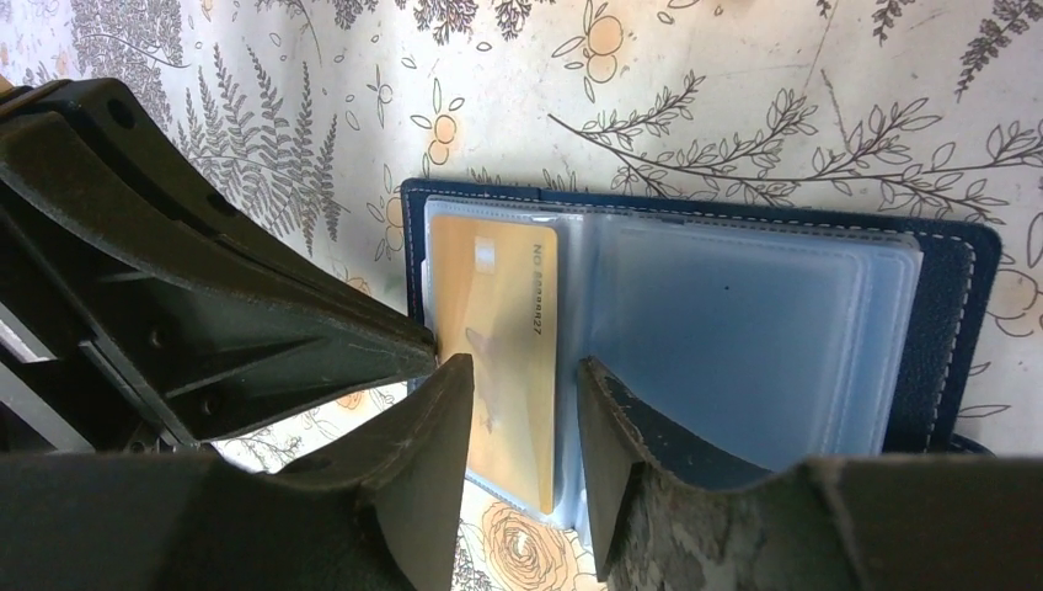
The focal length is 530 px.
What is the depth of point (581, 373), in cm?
13.0
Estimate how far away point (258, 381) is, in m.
0.17
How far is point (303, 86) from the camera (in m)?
0.21
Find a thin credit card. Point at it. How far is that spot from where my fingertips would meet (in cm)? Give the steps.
Where the fingertips would meet: at (523, 367), depth ~ 14.9 cm
Thin credit card: at (493, 257), depth ~ 15.5 cm
Ahead = object depth - fingertip depth = 15.5 - 14.9 = 0.6 cm
Right of the fingertips ~ -0.9 cm
Down from the fingertips ~ -3.1 cm
Straight-line distance = sqrt(ahead**2 + right**2 + down**2) = sqrt(0.6**2 + (-0.9)**2 + (-3.1)**2) = 3.3 cm
